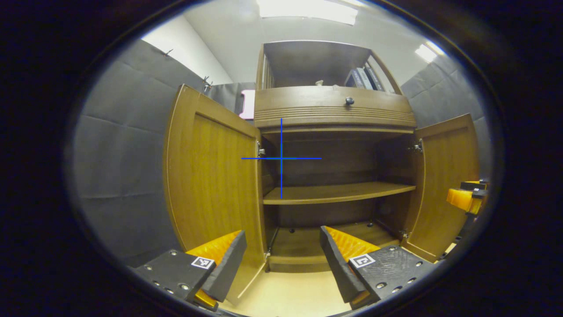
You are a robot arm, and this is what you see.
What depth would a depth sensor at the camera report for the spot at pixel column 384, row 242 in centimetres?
36.4 cm
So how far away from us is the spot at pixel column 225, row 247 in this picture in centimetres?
9.5 cm
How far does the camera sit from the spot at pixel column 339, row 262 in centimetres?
6.9 cm
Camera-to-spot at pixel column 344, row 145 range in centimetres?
64.8 cm
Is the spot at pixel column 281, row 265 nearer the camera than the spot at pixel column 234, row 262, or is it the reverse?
the spot at pixel column 234, row 262
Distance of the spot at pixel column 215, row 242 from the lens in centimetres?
9.8 cm
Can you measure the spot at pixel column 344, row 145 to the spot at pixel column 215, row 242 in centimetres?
68.7 cm
